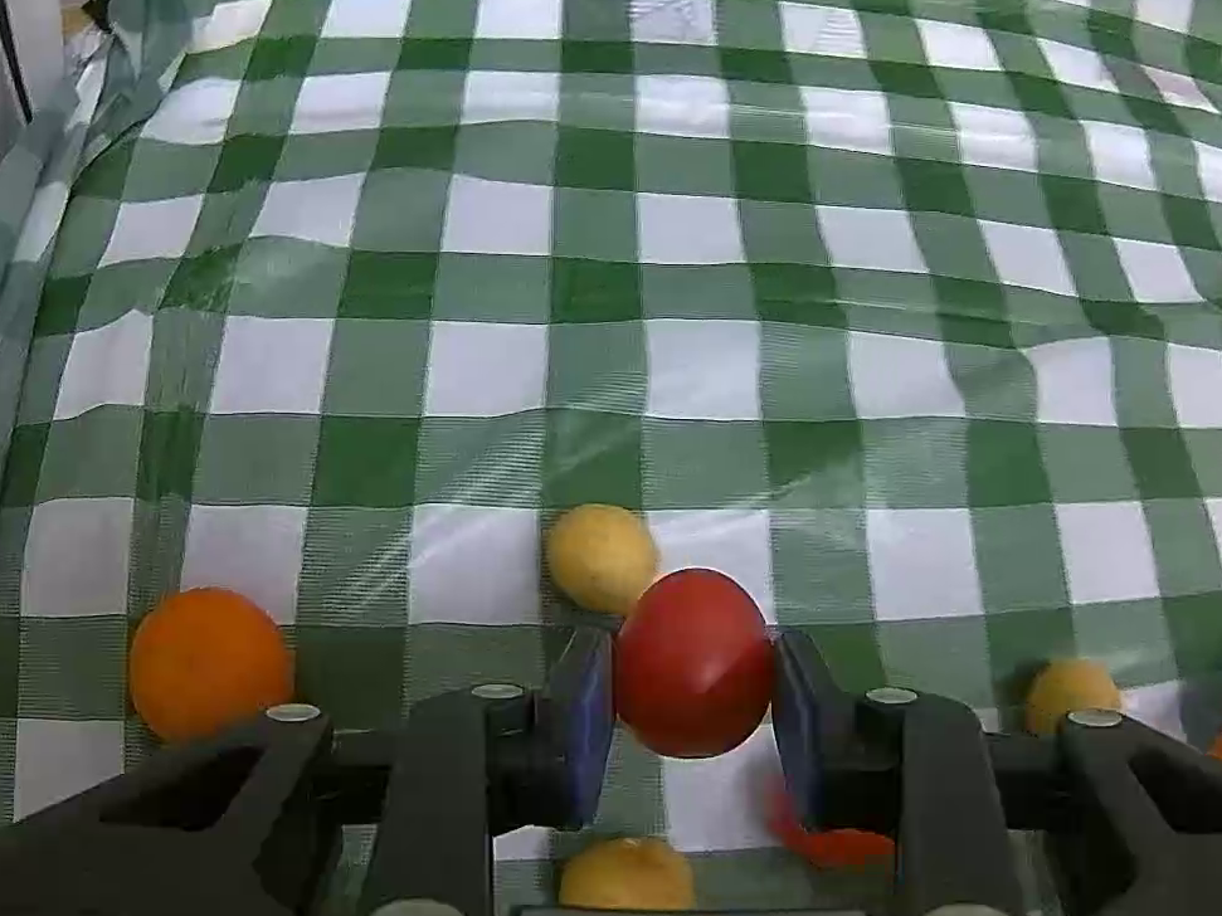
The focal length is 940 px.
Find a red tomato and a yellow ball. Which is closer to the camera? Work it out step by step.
Red tomato: pixel (692, 667), depth ≈ 13.7 cm
Yellow ball: pixel (600, 554), depth ≈ 21.5 cm
Compare the depths: 13.7 < 21.5
Closer: red tomato
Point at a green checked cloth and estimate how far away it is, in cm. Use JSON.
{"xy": [1048, 117], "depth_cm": 35.1}
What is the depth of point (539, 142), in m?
0.299
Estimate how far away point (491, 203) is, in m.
0.282
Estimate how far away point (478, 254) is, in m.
0.271
